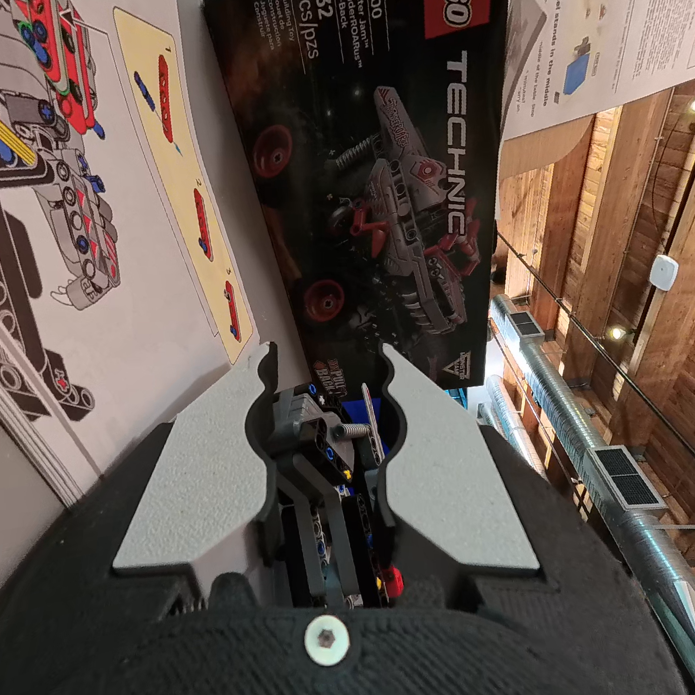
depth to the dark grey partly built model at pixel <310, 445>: 14.0 cm
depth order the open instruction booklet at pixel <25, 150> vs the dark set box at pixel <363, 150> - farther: The dark set box
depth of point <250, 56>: 20.0 cm
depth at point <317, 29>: 19.5 cm
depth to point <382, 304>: 27.5 cm
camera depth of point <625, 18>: 37.4 cm
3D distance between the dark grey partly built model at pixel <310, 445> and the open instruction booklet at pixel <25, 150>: 11.3 cm
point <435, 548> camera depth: 6.3 cm
